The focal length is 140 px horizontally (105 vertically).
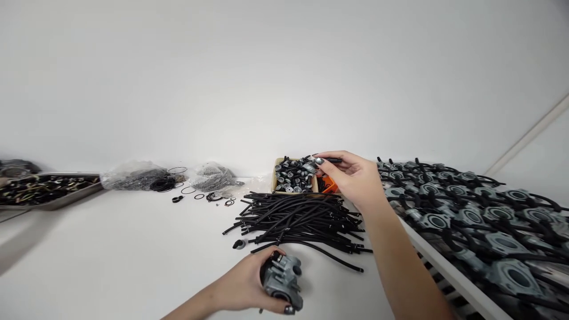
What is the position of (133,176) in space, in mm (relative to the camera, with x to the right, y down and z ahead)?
(-605, 91, 556)

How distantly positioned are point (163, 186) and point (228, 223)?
0.37 metres

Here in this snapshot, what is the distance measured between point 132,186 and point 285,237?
2.016 ft

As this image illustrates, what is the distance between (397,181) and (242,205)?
0.48m

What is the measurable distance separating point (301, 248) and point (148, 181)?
0.64m

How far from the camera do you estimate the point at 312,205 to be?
359 millimetres

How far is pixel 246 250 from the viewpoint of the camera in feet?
1.03

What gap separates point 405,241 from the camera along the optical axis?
17.3 centimetres

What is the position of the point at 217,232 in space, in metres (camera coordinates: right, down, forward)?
(-0.170, 0.248, 0.353)

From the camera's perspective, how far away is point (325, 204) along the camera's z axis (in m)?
0.37

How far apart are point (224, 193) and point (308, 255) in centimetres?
36.3

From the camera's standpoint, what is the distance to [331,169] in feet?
0.62

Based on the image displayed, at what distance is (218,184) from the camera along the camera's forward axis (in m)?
0.53

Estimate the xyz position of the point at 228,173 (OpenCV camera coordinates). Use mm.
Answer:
(-236, 82, 585)

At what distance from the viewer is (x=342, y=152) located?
19.8cm

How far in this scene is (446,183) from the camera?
405mm

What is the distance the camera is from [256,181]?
0.53 metres
